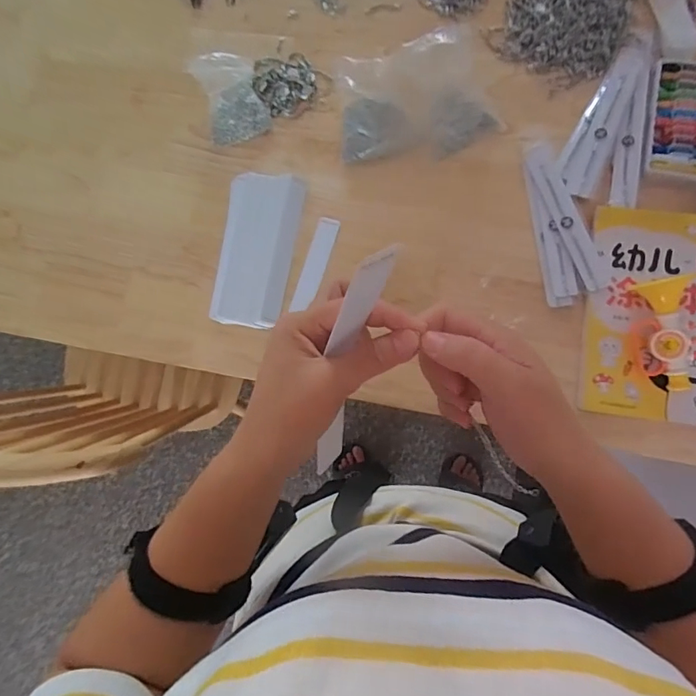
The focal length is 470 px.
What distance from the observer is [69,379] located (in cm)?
96.6

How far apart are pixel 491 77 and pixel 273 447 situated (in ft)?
2.07

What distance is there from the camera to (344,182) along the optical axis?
0.64m

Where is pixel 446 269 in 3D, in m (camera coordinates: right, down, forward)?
(0.129, -0.102, 0.612)

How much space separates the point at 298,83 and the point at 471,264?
358mm

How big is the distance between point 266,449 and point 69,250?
58.0 centimetres

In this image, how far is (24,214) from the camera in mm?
684

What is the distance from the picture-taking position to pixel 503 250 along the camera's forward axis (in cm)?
60.8

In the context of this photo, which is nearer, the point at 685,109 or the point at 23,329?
the point at 685,109

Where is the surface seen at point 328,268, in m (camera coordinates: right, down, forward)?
(-0.026, -0.105, 0.623)

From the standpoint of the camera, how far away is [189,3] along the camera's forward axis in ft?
2.32

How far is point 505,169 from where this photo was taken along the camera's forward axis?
61.9 centimetres

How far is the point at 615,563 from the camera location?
277mm

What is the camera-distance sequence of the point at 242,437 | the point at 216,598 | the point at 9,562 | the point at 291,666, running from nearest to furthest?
the point at 291,666
the point at 242,437
the point at 216,598
the point at 9,562

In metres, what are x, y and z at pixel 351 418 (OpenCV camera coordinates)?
(0.010, 0.188, 1.253)

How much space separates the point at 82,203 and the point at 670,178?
0.79 metres

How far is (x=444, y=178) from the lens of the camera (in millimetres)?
620

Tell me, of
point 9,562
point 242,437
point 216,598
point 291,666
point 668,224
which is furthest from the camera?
point 9,562

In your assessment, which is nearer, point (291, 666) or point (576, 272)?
point (291, 666)

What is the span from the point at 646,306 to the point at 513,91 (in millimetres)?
340

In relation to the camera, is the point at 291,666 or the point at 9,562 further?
the point at 9,562

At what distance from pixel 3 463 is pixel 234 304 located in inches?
12.07

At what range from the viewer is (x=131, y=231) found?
0.65m
